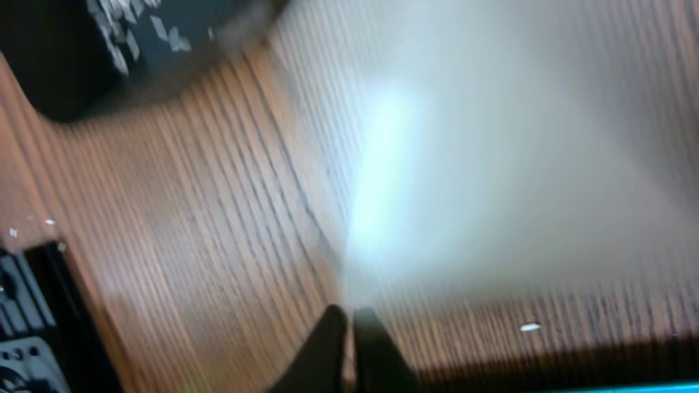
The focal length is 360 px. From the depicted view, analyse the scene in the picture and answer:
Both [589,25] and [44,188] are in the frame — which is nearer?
[589,25]

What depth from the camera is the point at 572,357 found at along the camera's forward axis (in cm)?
13.6

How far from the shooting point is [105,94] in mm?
186

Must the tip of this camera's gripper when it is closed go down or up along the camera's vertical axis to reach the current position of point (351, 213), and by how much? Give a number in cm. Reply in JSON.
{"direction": "up", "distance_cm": 2.7}

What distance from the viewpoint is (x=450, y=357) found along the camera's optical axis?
6.05 inches

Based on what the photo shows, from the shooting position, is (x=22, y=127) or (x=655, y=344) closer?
(x=655, y=344)

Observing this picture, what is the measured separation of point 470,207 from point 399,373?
89 mm

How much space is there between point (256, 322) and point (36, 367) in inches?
6.30

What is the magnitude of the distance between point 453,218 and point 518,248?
1.02 inches

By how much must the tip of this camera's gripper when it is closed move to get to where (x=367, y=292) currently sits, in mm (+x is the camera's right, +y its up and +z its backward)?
(9, -9, -65)

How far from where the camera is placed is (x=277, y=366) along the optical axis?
19.0cm

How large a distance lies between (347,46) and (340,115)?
0.03m

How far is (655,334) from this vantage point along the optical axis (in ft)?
0.41

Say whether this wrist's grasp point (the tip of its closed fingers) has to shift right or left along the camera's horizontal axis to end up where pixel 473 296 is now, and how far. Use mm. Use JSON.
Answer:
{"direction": "right", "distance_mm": 51}

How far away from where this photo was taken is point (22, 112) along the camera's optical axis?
0.709ft

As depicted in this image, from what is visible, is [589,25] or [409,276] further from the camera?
[409,276]

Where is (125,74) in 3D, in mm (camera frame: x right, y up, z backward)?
(-114, 62, -178)

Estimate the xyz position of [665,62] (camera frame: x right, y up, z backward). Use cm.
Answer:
(9.5, 4.1, -10.6)

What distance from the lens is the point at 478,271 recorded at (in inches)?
5.54

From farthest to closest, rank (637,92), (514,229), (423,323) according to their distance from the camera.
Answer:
(423,323), (514,229), (637,92)

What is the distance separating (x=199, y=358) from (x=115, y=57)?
0.17 metres

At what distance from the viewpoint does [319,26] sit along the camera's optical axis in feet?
0.46

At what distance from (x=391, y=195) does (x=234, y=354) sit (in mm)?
133

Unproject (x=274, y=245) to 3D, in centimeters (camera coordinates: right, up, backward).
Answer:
(-3.7, -2.3, -17.3)

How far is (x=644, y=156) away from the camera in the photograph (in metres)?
0.11

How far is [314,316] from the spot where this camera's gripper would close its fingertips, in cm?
8.4

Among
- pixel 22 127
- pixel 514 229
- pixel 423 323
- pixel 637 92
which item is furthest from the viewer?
pixel 22 127
